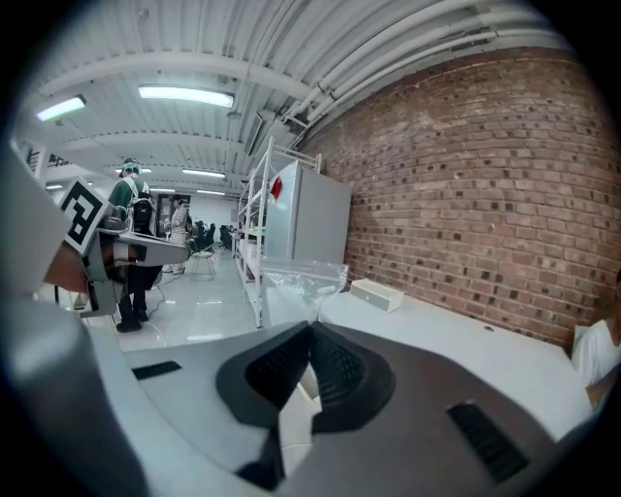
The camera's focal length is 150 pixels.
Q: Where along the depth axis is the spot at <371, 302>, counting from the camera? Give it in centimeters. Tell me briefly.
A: The spot at <371, 302> appears at a camera distance of 67.0 centimeters.
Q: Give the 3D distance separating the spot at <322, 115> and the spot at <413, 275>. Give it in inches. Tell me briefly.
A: A string stretched from the spot at <322, 115> to the spot at <413, 275> would measure 76.4 inches.
